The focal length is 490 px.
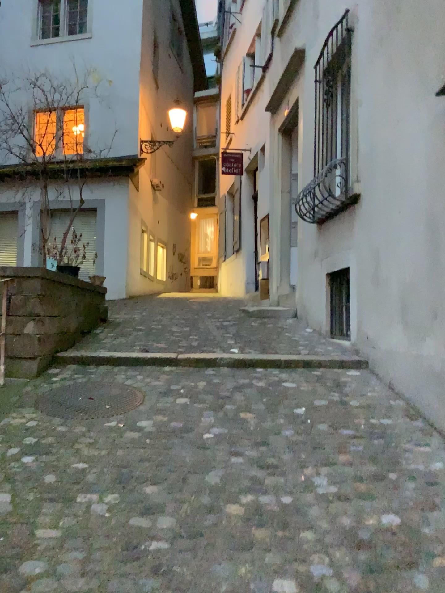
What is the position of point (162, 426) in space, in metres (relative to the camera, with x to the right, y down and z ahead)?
(-0.37, 0.84, 3.03)

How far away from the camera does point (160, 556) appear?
6.12ft

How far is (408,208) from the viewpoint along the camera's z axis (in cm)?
347

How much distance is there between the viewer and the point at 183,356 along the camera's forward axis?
448 cm

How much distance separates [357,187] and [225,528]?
355cm

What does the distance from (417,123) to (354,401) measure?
2003mm

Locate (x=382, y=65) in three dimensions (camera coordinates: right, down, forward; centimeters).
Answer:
(131, -184, 402)

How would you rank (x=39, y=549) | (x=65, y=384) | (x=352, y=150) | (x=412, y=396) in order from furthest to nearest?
(x=352, y=150), (x=65, y=384), (x=412, y=396), (x=39, y=549)

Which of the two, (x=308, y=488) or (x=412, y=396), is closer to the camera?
(x=308, y=488)

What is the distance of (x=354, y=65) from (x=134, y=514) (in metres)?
4.30

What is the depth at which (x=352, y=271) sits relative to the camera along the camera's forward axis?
16.3ft

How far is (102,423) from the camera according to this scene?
3014 mm

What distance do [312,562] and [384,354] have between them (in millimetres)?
2318

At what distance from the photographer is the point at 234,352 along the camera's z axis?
468 cm

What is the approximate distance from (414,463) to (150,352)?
2.55 meters

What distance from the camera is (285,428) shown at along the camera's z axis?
3.09 meters

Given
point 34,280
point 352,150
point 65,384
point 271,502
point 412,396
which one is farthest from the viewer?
point 352,150

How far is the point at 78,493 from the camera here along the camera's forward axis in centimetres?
223

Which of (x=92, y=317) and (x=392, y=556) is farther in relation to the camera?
(x=92, y=317)

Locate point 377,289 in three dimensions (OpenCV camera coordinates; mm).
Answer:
(1319, -4, 4152)

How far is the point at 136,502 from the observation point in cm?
219

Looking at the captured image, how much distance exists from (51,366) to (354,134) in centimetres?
350
